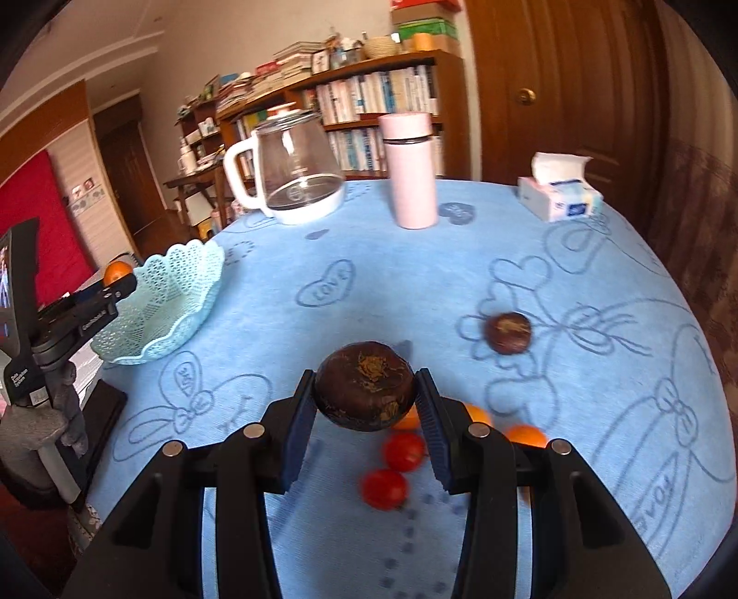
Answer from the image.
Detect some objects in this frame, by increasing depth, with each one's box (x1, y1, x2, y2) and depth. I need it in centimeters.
red cherry tomato: [361, 470, 408, 511], 13.6 cm
red cherry tomato: [383, 432, 426, 472], 15.5 cm
pink thermos bottle: [379, 112, 438, 229], 29.9 cm
tissue box: [518, 153, 602, 222], 33.1 cm
light blue plastic basket: [91, 240, 224, 365], 34.5 cm
glass electric kettle: [223, 104, 345, 224], 41.8 cm
book: [415, 65, 431, 112], 79.6 cm
book: [389, 70, 409, 112], 85.1 cm
book: [426, 65, 439, 116], 85.1 cm
wooden bookshelf: [216, 50, 470, 180], 86.9 cm
book: [349, 76, 367, 117], 100.9 cm

